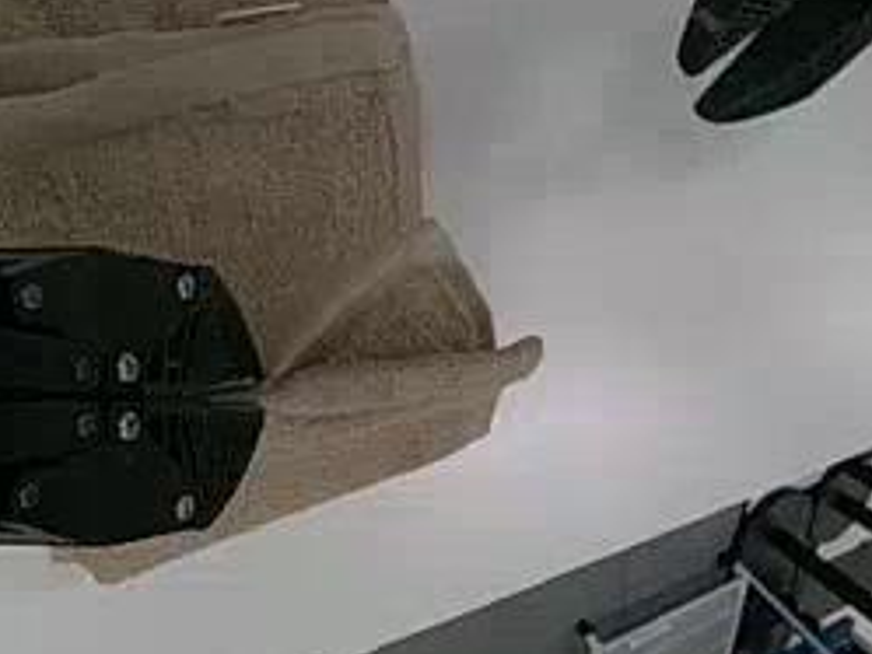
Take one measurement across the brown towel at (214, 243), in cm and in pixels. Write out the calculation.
Physical size ≈ 20.3 cm
Opposite edges: (124, 34), (323, 497)
Size in the image = √((323 - 124)² + (497 - 34)²) = 504 px
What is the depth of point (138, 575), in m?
0.330
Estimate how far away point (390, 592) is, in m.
0.439
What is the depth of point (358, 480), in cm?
36.7
